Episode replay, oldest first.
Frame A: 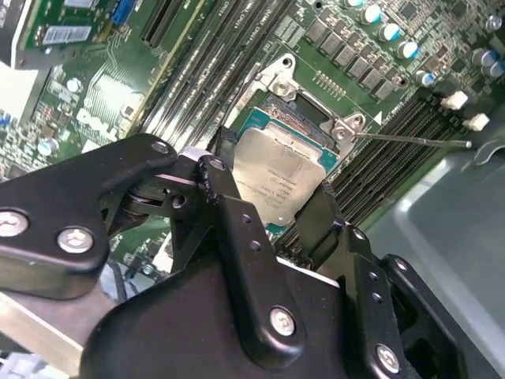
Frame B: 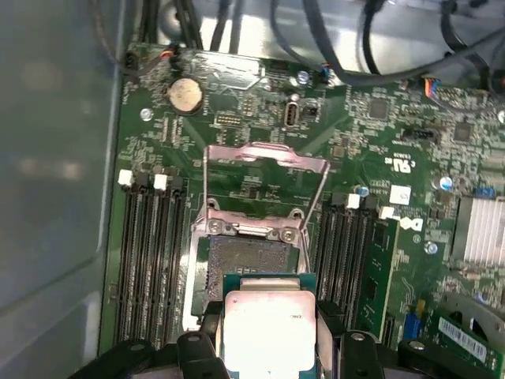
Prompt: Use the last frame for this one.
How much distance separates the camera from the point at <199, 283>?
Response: Approximately 20.3cm.

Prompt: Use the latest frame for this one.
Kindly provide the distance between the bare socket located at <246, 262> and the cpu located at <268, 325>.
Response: Approximately 6.0cm.

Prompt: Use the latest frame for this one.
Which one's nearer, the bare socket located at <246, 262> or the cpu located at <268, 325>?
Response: The cpu.

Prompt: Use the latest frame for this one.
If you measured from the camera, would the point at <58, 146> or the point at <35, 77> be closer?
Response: The point at <35, 77>.

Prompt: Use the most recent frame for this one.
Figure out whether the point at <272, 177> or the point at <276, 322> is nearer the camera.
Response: The point at <276, 322>.

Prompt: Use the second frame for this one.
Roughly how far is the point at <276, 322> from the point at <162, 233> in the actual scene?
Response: Approximately 9.4cm.

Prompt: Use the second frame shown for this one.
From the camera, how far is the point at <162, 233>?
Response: Approximately 20.0cm.

